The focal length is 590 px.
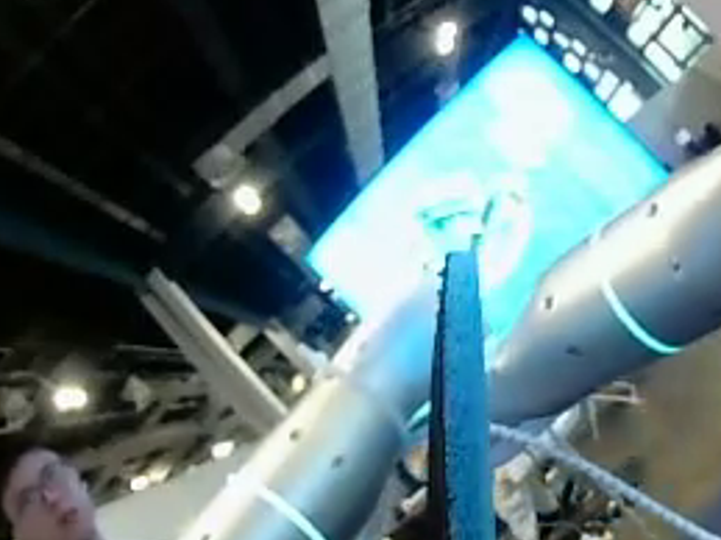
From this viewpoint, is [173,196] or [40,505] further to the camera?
[173,196]

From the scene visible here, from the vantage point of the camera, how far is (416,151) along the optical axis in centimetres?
182.8

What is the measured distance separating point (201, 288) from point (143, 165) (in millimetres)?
1972

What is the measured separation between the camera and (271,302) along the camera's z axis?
7.795 metres

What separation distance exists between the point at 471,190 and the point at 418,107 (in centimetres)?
651.3

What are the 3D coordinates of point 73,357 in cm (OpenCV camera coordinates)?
(-350.3, 85.9, 645.7)

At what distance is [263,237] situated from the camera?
305.82 inches

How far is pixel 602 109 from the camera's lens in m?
1.614

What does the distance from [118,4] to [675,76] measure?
6215mm

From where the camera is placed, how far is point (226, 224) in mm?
7372

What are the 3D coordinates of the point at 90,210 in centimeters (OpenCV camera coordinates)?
(-304.1, -78.9, 610.6)

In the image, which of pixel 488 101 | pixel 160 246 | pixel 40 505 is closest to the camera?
pixel 40 505

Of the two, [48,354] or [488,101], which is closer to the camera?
[488,101]

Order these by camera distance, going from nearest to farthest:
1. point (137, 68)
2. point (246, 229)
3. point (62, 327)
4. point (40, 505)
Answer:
point (40, 505) → point (137, 68) → point (62, 327) → point (246, 229)

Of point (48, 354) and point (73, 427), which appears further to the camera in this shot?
point (73, 427)

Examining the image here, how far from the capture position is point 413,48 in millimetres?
7235

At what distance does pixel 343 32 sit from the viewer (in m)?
6.348

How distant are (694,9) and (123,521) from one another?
7964 millimetres

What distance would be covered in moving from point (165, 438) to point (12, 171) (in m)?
3.834

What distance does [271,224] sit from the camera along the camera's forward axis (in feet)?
25.340

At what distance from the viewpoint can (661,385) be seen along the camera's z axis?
3644mm

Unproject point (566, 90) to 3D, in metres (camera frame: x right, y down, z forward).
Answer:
(0.588, -0.566, 1.647)

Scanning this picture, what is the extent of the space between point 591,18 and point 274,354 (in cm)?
601.1
